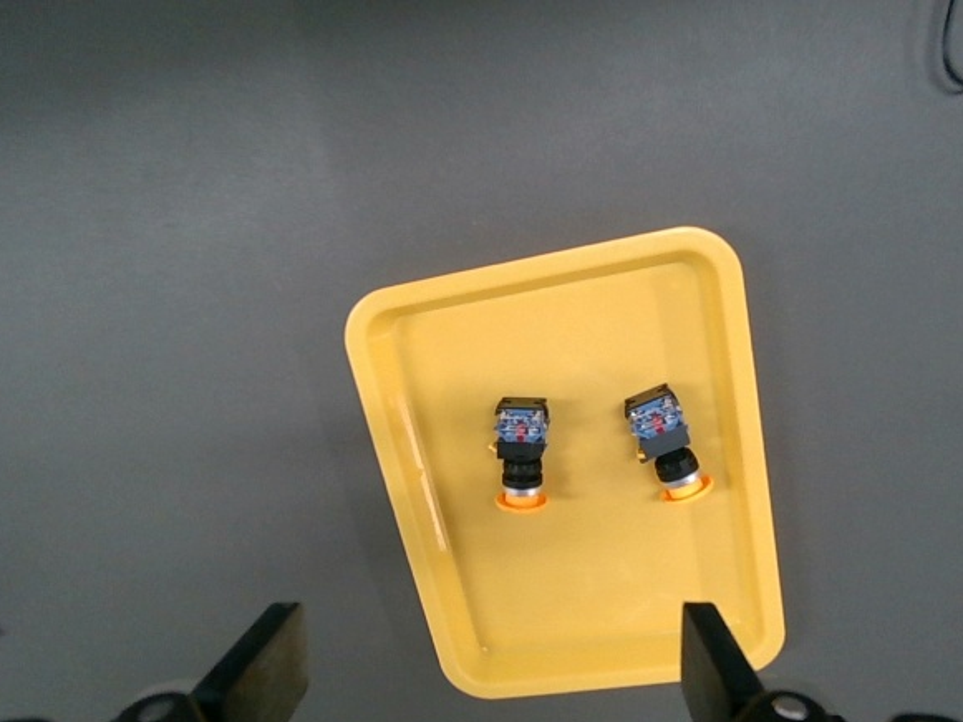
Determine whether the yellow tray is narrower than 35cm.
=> Yep.
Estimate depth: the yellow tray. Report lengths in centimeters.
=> 51.3cm.
